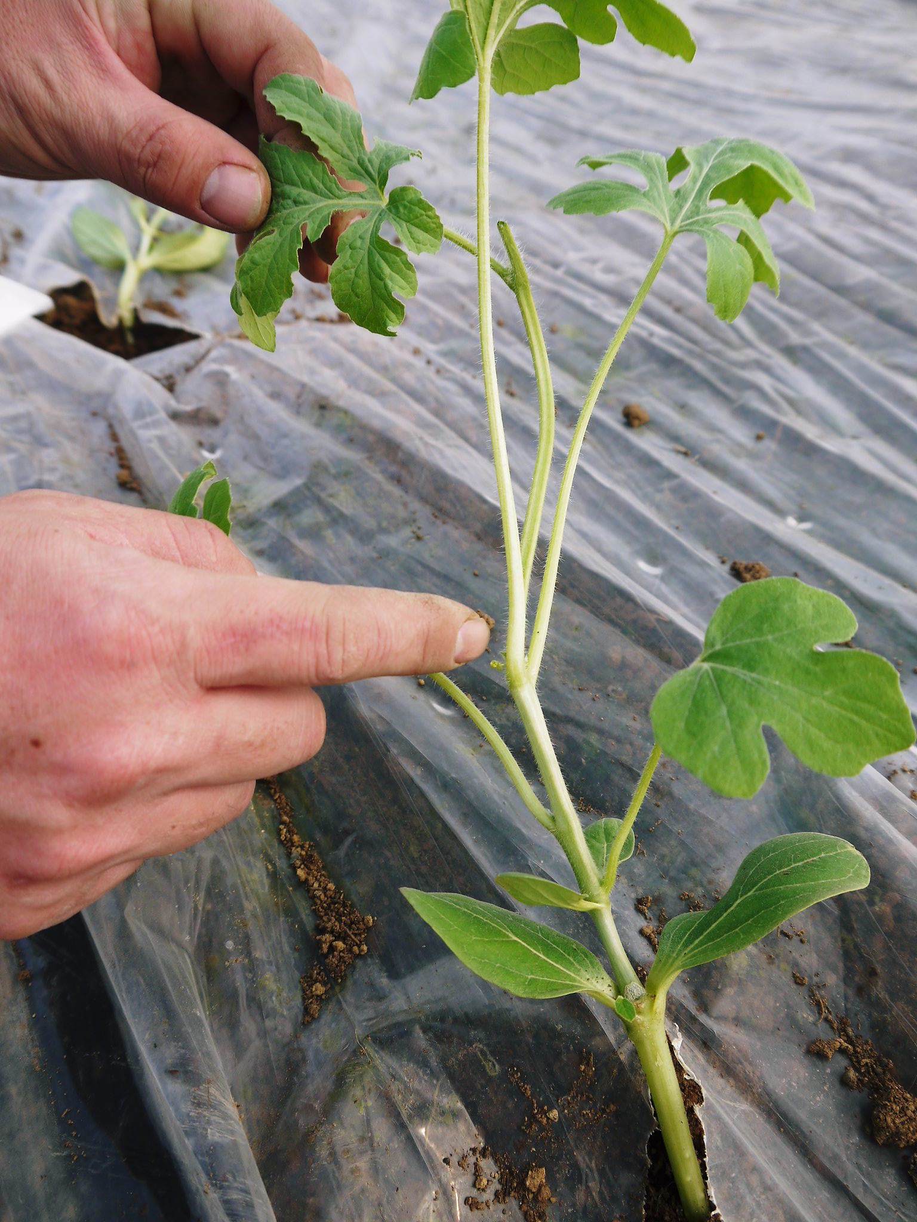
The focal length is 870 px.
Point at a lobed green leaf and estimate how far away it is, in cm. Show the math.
Position in the image: (316, 209)
Opposite edges: (328, 94), (340, 309)
Size in the image = sqrt((340 - 328)^2 + (309 - 94)^2) = 215 px
Physical size ≈ 4.9 cm
Depth = focal length * physical size / size in the image = 870 * 4.9 / 215 = 19.8 cm
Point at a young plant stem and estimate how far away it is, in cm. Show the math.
Position in the image: (492, 396)
Opposite edges: (487, 49), (516, 675)
Size in the image = sqrt((516 - 487)^2 + (675 - 49)^2) = 627 px
Physical size ≈ 14.4 cm
Depth = focal length * physical size / size in the image = 870 * 14.4 / 627 = 20.0 cm
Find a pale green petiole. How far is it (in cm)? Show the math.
Position in the image: (575, 457)
Opposite edges: (535, 681), (667, 234)
Size in the image = sqrt((667 - 535)^2 + (681 - 234)^2) = 466 px
Physical size ≈ 11.2 cm
Depth = focal length * physical size / size in the image = 870 * 11.2 / 466 = 20.9 cm
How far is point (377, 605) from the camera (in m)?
0.172
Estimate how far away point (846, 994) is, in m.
0.206
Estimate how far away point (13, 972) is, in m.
0.213
